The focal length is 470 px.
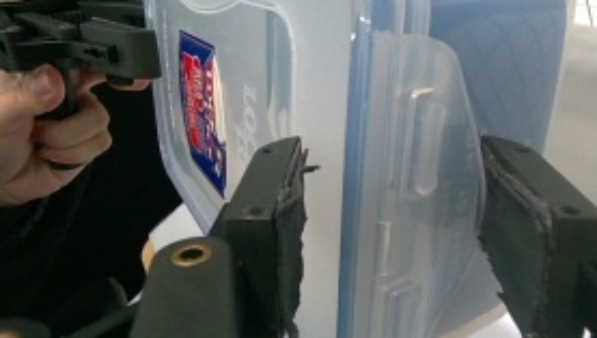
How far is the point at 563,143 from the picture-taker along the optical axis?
0.30 metres

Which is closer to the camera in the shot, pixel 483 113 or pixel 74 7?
pixel 483 113

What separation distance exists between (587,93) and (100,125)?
0.33 meters

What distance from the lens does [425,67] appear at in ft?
0.27

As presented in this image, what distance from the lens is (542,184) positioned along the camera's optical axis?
0.251 feet

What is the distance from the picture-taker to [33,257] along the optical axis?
389mm

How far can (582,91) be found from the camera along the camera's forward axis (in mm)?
319

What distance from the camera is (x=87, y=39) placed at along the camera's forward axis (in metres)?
0.24

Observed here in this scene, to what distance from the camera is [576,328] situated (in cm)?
7.1

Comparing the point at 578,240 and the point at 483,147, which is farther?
the point at 483,147

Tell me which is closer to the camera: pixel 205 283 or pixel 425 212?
pixel 205 283

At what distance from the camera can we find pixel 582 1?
1.244ft

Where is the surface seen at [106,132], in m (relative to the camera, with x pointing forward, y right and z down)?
(0.319, -0.123, -0.024)

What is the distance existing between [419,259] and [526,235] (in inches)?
1.00

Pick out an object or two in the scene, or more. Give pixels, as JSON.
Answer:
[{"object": "container", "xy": [304, 29]}]

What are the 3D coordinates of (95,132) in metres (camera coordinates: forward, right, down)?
(0.308, -0.126, -0.023)

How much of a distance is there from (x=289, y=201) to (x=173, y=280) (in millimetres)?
24
